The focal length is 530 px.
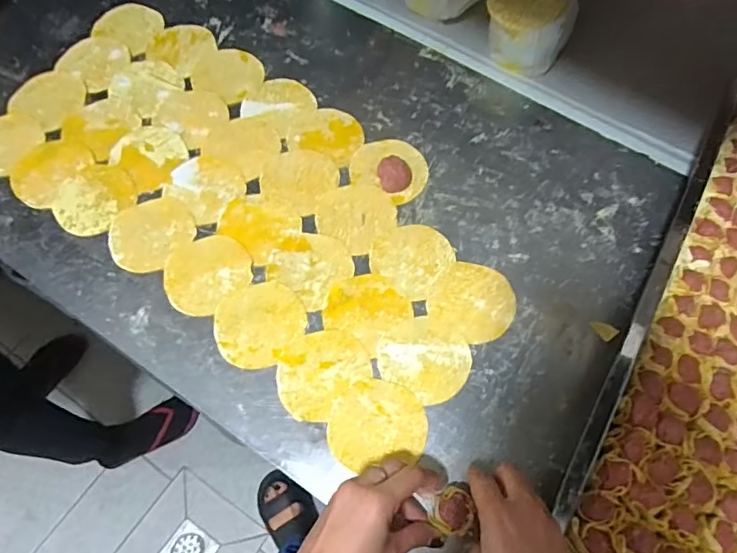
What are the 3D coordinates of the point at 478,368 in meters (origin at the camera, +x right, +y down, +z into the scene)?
(0.101, 0.084, 0.482)

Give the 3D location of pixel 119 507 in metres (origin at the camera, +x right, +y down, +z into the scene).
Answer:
(-0.546, 0.508, 1.193)

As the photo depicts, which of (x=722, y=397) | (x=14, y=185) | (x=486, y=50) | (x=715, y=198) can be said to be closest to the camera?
(x=722, y=397)

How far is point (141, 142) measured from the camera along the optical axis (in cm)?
59.1

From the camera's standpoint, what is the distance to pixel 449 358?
0.487 metres

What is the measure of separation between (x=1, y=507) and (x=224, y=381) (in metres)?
1.059

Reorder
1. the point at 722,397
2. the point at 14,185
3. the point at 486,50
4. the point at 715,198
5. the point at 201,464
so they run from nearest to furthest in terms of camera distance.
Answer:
the point at 722,397, the point at 715,198, the point at 14,185, the point at 486,50, the point at 201,464

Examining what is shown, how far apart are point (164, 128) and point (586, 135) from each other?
471 millimetres

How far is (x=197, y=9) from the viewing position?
670 millimetres

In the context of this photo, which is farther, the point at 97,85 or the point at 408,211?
the point at 97,85

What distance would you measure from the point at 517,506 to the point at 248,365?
263 millimetres

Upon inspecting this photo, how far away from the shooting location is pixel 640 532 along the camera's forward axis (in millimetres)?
388

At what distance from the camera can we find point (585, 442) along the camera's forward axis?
1.331 ft

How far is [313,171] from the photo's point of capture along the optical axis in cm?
57.5

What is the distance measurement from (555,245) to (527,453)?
20.8 centimetres

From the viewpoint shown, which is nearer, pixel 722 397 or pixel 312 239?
pixel 722 397

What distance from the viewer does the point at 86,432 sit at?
3.614ft

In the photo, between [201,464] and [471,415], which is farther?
[201,464]

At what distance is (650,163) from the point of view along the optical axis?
1.866 ft

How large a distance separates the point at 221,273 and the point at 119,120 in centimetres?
23.2

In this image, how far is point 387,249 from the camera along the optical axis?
0.537m

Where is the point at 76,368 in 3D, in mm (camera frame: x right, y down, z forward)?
(-707, 222, 1322)

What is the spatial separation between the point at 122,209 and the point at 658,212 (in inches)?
21.92
